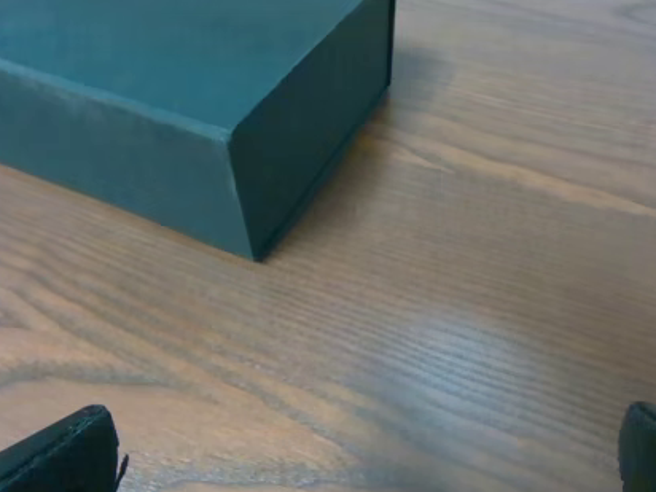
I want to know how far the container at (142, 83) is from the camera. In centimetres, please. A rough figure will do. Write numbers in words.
Twenty-three centimetres.

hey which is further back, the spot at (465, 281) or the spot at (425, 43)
The spot at (425, 43).

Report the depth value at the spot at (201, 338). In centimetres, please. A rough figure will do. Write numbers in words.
Twenty-five centimetres.

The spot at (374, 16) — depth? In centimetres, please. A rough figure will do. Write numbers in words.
Thirty centimetres.

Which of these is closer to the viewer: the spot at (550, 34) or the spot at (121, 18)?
The spot at (121, 18).

